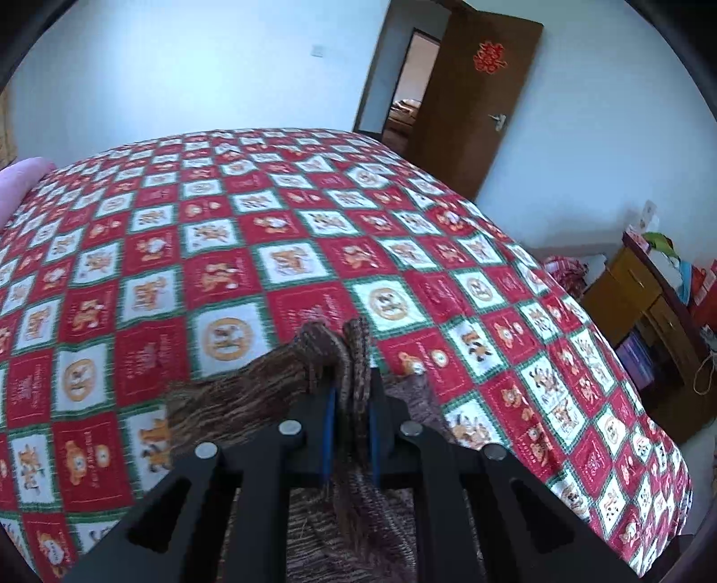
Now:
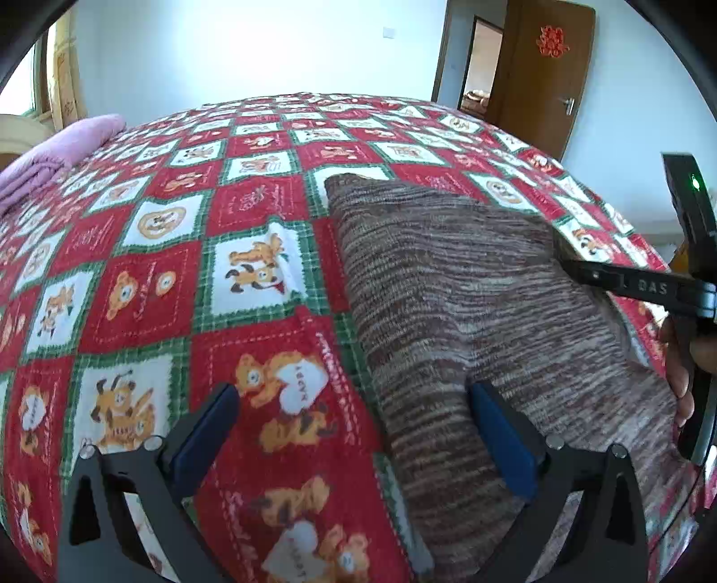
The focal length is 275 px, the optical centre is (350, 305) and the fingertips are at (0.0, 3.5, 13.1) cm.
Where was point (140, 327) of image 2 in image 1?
[101, 495]
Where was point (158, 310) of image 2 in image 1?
[107, 481]
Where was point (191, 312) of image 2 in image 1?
[129, 486]
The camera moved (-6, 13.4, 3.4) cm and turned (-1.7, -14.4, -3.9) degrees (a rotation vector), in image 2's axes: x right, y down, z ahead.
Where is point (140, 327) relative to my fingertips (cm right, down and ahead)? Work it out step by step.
Match in image 1: (101, 495)
Lens distortion: too large to triangulate
Depth by eye: about 13.7 cm
Right of the camera: about -13.4 cm
Down from the camera: about 1.4 cm
From the fingertips = (right, down, depth) - fingertips = (-13.4, 1.4, 13.7) - (0.0, 3.5, 13.1) = (-13.4, -2.1, 0.6) cm
Is that point where the fingertips would close? no
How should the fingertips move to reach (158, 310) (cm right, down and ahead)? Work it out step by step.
Match in image 1: (107, 481)
Lens distortion: too large to triangulate
Depth by eye: about 14.7 cm
Right of the camera: about -12.5 cm
Down from the camera: about 0.3 cm
From the fingertips = (right, down, depth) - fingertips = (-12.5, 0.3, 14.7) - (0.0, 3.5, 13.1) = (-12.5, -3.2, 1.6) cm
Is that point where the fingertips would close? no
